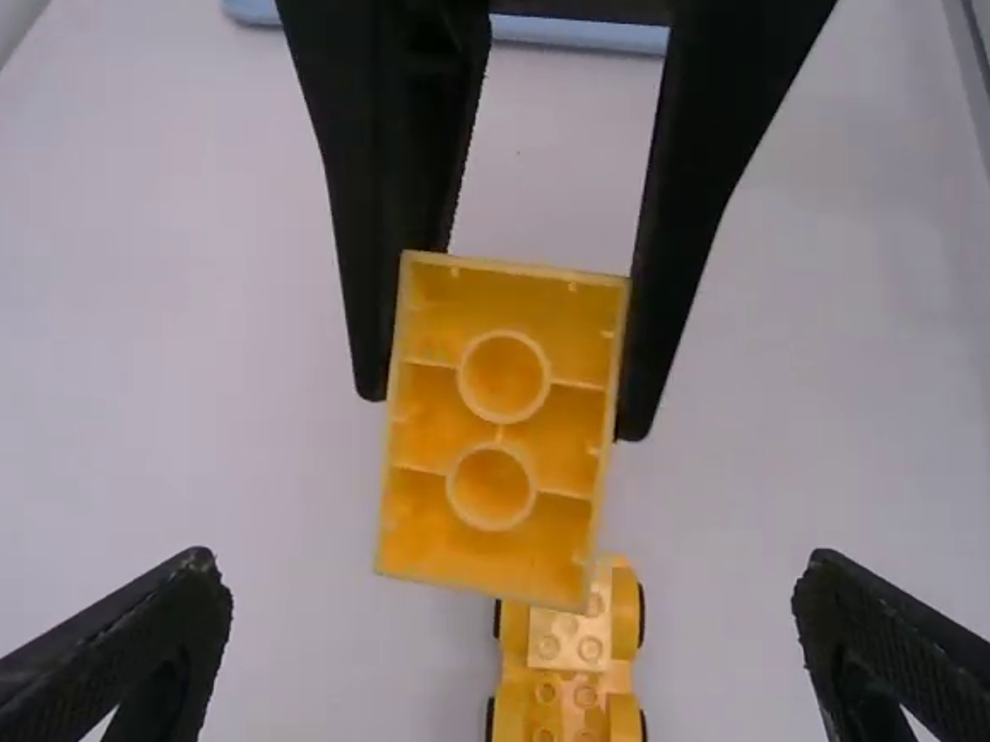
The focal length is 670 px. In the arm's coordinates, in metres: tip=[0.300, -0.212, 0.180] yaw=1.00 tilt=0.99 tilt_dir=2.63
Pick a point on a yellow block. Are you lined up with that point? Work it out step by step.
Yellow block: pixel (503, 423)
Going straight down, the gripper lands at: (507, 587)
Gap right in the image ≈ 0.001 m
Gap up in the image ≈ 0.019 m
Image right, in the arm's axes = (cos(yaw), sin(yaw)) = (cos(1.00), sin(1.00)) = (0.540, 0.841)
Image up, in the arm's axes = (-sin(yaw), cos(yaw)) = (-0.841, 0.540)
Move = gap right * image right + gap up * image up = 0.001 * (0.540, 0.841) + 0.019 * (-0.841, 0.540) = (-0.015, 0.011) m
New position = tip + move = (0.300, -0.212) + (-0.015, 0.011) = (0.285, -0.201) m
Distance to move = sqrt((-0.015)^2 + 0.011^2) = 0.019 m
Lined up (within 0.02 m)? 0.019 < 0.02, so yes
